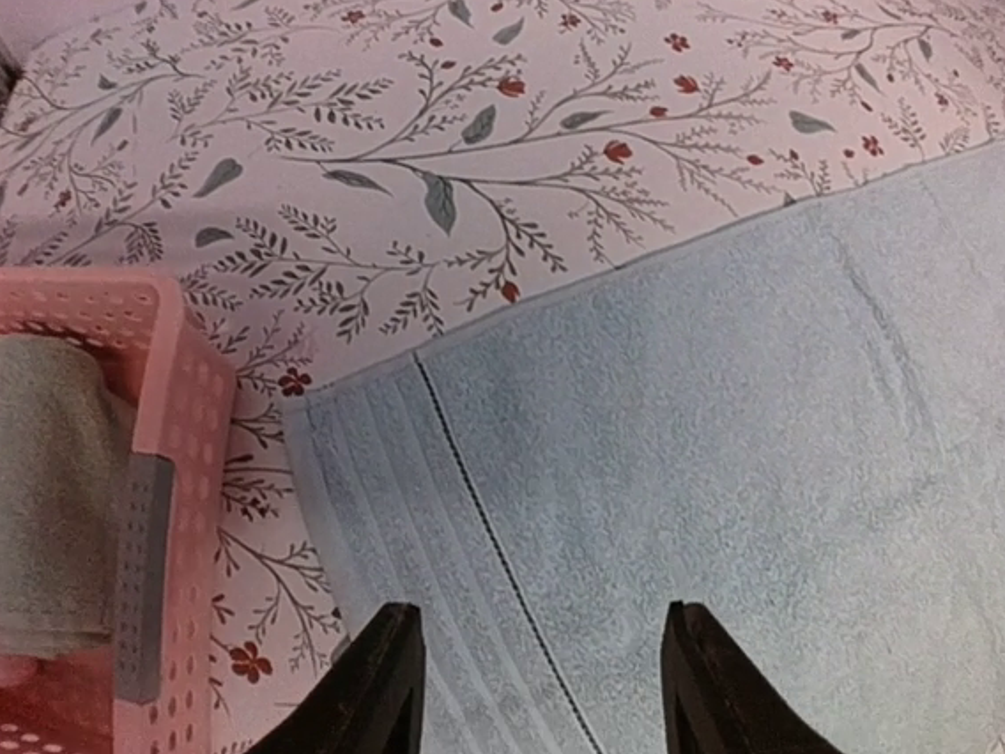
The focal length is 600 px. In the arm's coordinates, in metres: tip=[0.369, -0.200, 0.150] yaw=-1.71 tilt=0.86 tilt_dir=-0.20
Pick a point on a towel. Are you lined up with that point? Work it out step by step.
Towel: at (57, 432)
Where the gripper would land if it went straight down: (520, 598)
Offset right in the image ≈ -0.196 m
Offset up in the image ≈ 0.047 m
Image right, in the arm's axes = (cos(yaw), sin(yaw)) = (cos(-1.71), sin(-1.71)) = (-0.139, -0.990)
Image up, in the arm's axes = (-sin(yaw), cos(yaw)) = (0.990, -0.139)
Move = offset right × image right + offset up × image up = -0.196 × (-0.139, -0.990) + 0.047 × (0.990, -0.139) = (0.074, 0.188) m
Goal = tip + move = (0.369, -0.200) + (0.074, 0.188) = (0.443, -0.012) m
Length of the move = √(0.074² + 0.188²) = 0.202 m
Lined up (within 0.02 m)? 0.202 ≥ 0.02, so no
